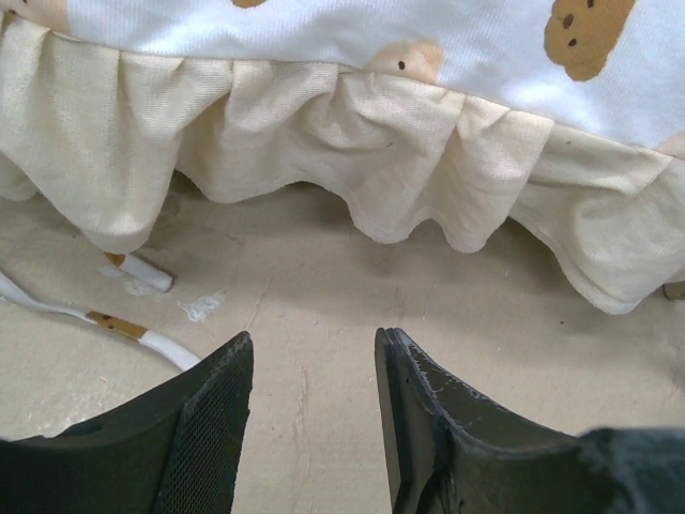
### Locate the ruffle and estimate the distance from the camera (millimetres).
(399, 162), 208mm

### distance from camera to the spot at pixel (247, 184)? Tell me briefly.
The camera sees the spot at pixel (247, 184) at a depth of 220mm.

